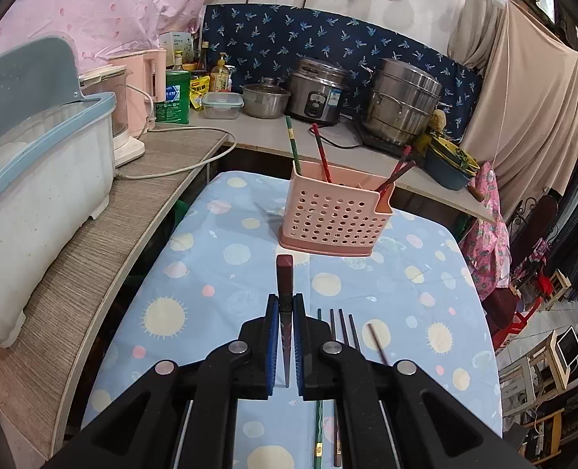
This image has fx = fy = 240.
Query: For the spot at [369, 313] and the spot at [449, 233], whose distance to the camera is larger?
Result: The spot at [449, 233].
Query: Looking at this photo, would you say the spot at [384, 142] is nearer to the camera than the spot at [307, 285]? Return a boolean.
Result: False
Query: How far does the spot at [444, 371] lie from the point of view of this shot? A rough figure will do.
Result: 0.29 metres.
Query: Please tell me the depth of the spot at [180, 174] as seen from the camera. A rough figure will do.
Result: 0.43 metres.
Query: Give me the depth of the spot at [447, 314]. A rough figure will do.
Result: 0.38 metres.
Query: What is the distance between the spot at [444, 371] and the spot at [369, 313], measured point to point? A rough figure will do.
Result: 0.18 metres.
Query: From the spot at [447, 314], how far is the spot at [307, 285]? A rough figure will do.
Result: 0.29 metres.
